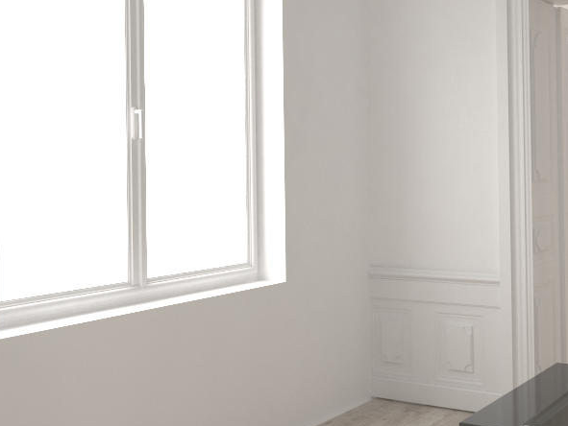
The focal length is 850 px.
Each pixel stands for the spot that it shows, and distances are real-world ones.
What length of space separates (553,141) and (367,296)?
149cm

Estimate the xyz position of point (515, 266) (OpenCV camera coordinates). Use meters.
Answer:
(1.30, 0.30, 4.71)

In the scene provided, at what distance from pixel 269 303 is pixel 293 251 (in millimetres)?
331

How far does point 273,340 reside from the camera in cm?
450

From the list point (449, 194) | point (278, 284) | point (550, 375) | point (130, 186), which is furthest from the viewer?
point (449, 194)

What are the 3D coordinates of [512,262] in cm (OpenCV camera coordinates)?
(129, 28, 472)

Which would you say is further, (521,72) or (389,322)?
(389,322)

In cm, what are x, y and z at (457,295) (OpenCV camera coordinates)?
(102, 48, 493)

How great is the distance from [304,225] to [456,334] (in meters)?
1.13

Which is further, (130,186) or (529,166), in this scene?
(529,166)

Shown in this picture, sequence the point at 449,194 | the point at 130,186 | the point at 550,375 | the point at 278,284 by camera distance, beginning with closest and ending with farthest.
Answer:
the point at 550,375 → the point at 130,186 → the point at 278,284 → the point at 449,194

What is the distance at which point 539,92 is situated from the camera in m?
4.83

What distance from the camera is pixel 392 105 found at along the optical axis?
5149 mm

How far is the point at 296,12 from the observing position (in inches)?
182

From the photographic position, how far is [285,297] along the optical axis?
180 inches

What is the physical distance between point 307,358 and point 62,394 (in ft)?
5.43

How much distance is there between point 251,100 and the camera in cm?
457

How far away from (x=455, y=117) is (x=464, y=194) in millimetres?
454

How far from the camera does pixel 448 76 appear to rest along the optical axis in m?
4.92

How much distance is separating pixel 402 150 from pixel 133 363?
2.21 metres

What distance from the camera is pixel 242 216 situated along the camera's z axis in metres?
4.61

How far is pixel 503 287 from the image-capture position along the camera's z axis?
4734mm
